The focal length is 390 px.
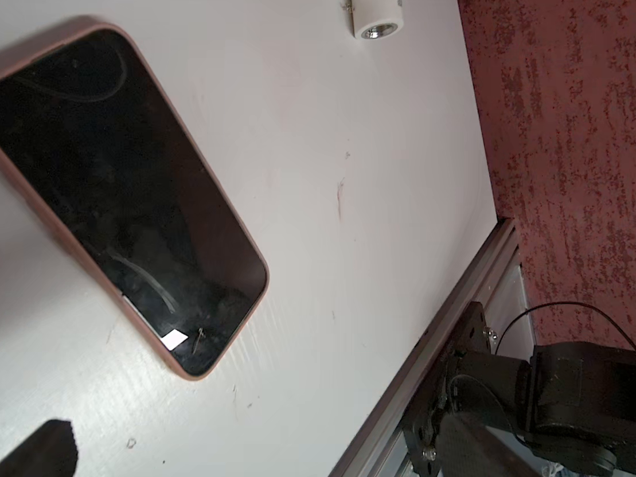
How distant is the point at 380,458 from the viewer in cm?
32.1

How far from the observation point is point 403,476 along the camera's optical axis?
0.347 meters

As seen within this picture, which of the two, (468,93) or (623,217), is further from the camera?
(623,217)

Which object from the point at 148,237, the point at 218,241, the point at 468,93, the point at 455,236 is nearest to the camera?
the point at 148,237

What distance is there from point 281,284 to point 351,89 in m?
0.163

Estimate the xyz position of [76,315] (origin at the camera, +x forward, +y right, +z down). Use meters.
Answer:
(0.148, -0.100, 0.030)

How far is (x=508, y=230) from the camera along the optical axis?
61.7 centimetres

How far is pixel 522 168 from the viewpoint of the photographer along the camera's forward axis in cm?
60.8

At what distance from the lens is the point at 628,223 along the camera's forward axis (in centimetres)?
57.1

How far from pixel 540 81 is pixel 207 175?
1.739ft

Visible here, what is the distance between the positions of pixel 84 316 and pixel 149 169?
65mm

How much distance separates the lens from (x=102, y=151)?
148 mm

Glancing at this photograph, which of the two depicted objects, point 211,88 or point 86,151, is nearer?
point 86,151

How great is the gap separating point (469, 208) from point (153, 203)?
42.6 cm

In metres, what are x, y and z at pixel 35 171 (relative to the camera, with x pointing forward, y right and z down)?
(0.127, -0.105, -0.023)

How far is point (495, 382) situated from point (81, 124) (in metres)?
0.384

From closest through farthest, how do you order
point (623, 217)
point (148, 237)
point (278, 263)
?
1. point (148, 237)
2. point (278, 263)
3. point (623, 217)

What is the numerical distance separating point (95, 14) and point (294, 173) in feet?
0.462

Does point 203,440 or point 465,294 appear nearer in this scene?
point 203,440

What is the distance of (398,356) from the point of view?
0.358 metres

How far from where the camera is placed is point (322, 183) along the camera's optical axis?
280mm

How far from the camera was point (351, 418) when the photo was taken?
29.8 cm

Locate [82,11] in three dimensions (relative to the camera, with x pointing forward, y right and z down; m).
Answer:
(0.150, -0.103, -0.093)
